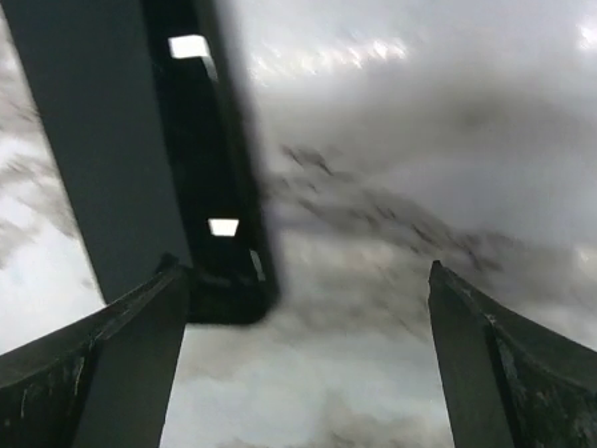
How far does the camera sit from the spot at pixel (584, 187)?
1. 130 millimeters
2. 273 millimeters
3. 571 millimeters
1.
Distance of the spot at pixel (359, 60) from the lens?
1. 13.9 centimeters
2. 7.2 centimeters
1.
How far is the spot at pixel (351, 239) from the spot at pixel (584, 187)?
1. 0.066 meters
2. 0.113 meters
1.
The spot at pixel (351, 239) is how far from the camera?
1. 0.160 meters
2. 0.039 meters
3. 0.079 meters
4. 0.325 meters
1.
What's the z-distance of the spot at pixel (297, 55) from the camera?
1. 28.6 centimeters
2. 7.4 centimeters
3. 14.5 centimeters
3.
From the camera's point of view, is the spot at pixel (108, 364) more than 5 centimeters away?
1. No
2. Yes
2.
